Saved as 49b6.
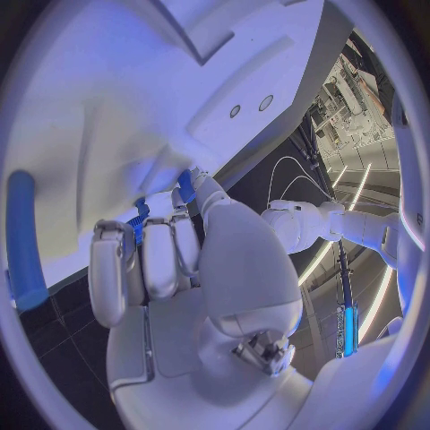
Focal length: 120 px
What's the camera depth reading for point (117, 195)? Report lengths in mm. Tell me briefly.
Roughly 90 millimetres from the viewpoint.
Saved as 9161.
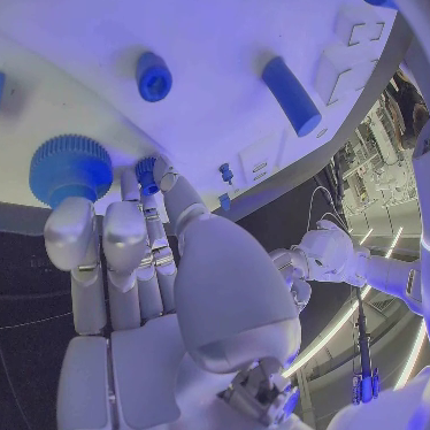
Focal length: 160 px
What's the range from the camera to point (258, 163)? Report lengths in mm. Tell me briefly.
212 millimetres or so.
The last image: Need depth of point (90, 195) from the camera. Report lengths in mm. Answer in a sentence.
Point (90, 195) sits about 79 millimetres away.
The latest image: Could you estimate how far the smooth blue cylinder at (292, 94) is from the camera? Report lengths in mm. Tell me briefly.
Close to 69 millimetres.
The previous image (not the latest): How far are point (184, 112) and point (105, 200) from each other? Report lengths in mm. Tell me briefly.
About 87 millimetres apart.
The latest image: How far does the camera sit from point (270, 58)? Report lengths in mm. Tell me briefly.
Maybe 71 millimetres.
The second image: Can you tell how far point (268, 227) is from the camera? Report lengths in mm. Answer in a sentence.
It's about 801 millimetres away.
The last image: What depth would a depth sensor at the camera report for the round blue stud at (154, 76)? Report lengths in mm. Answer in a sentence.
The round blue stud at (154, 76) sits about 43 millimetres away.
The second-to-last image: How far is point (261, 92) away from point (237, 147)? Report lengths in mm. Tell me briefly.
About 97 millimetres, straight-line.
